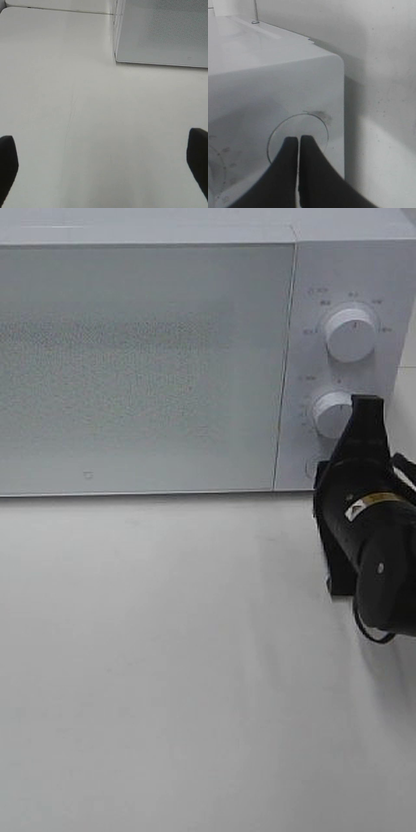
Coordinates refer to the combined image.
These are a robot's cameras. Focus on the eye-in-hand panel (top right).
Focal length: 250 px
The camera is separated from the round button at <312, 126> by 138 mm.
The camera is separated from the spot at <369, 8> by 130 mm.
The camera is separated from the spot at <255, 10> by 339 mm.
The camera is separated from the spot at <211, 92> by 107 mm.
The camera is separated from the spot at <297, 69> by 123 mm.
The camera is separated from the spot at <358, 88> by 155 mm.
